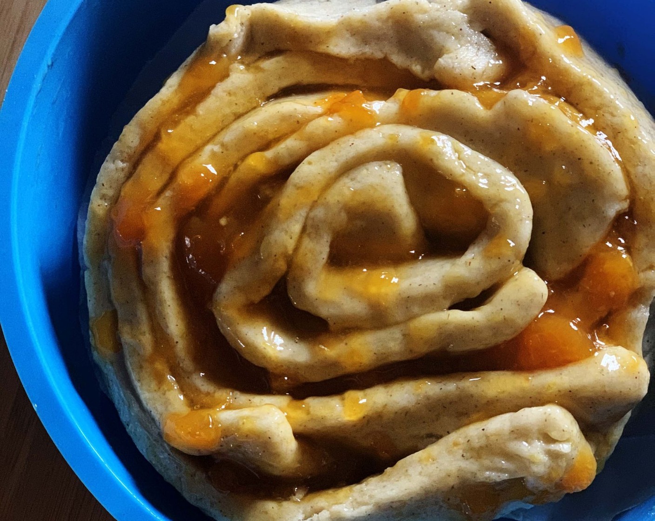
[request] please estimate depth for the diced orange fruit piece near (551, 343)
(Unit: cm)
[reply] 35.0 centimeters.
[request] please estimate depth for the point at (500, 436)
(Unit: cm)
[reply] 33.8 centimeters.
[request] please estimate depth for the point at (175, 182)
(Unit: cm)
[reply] 37.3 centimeters.
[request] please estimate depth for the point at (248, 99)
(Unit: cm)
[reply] 38.5 centimeters.
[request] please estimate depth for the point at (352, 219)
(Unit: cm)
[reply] 35.9 centimeters.
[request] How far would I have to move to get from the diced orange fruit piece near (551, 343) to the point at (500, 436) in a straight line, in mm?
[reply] 41 millimeters.
